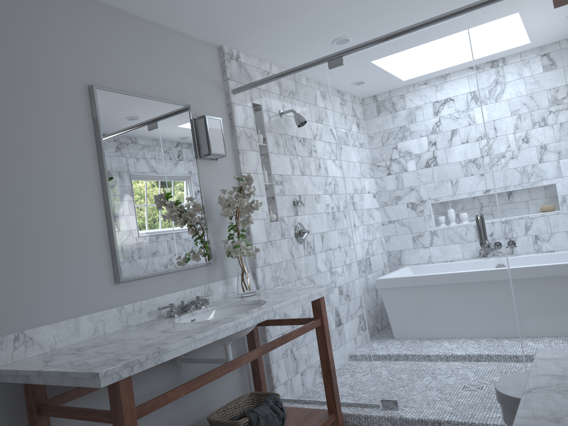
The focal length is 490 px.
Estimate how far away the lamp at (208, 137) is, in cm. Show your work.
Opposite edges: (207, 115), (213, 159)
True span ≈ 28.0 cm
Span in the image = √((213 - 207)² + (159 - 115)²) = 44 px
Depth = focal length · true span / span in the image = 490 · 28.0 / 44 = 311.8 cm
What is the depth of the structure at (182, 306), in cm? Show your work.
Opposite edges: (160, 313), (209, 300)
True span ≈ 27.0 cm
Span in the image = √((209 - 160)² + (313 - 300)²) = 51 px
Depth = focal length · true span / span in the image = 490 · 27.0 / 51 = 259.4 cm
